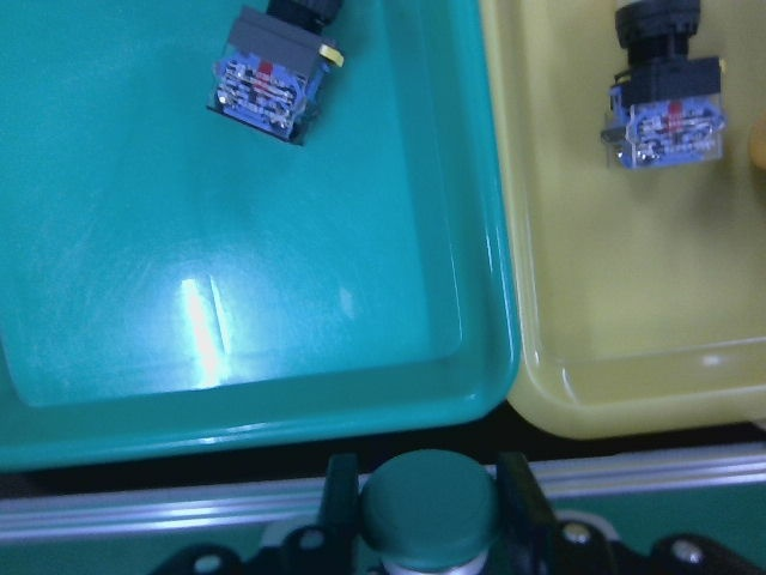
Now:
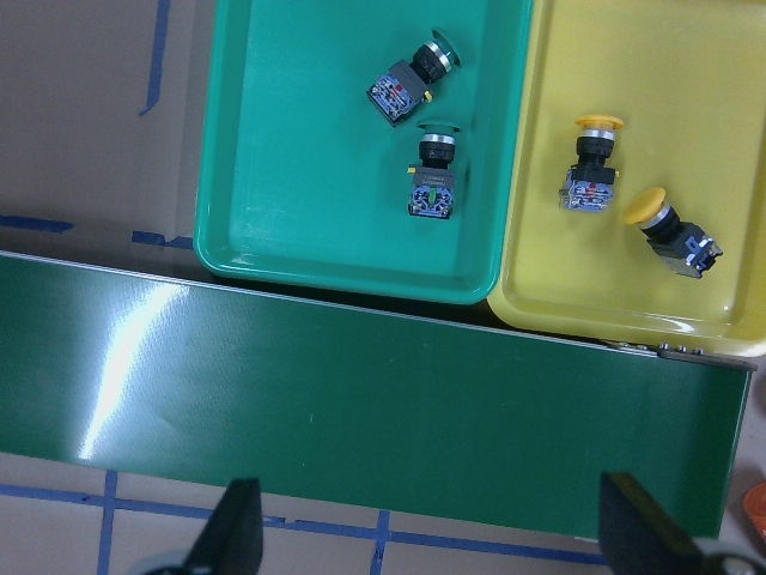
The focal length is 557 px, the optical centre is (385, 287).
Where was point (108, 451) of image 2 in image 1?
out of view
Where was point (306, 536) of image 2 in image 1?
out of view
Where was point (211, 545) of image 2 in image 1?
on the gripper
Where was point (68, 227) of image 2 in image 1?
out of view
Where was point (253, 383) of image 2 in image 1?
out of view
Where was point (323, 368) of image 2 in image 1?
out of view
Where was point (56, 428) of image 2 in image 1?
out of view
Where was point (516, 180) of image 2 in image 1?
[505, 140]
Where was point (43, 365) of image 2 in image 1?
out of view
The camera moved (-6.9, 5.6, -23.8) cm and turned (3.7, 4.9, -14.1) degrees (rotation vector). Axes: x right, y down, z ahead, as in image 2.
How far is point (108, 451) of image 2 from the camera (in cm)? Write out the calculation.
Same point in image 1: out of view, so can't triangulate
Depth by eye ≈ 42.0 cm
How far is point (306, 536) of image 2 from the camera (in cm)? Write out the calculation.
Same point in image 1: out of view, so can't triangulate
Depth by eye ≈ 49.9 cm
